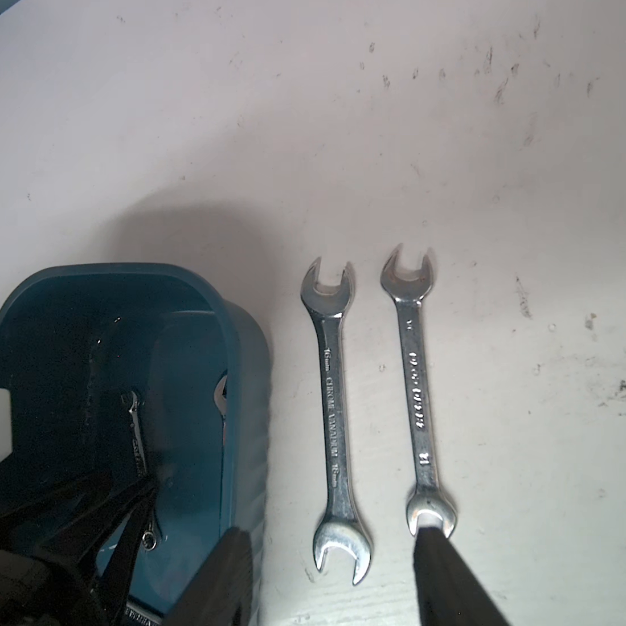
Query: Where's the small wrench at (136,429) relative to the claw, left or right?
Result: Left
Query: The dark teal storage box at (249,369), left or right of the fingertips, and how much?
Result: 4.1 cm left
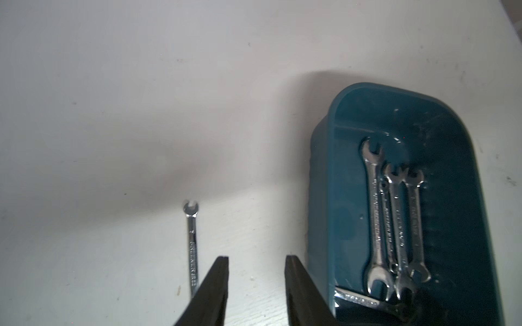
Query: Where's the small wrench at (192,245) relative to the claw, left or right?
Result: Left
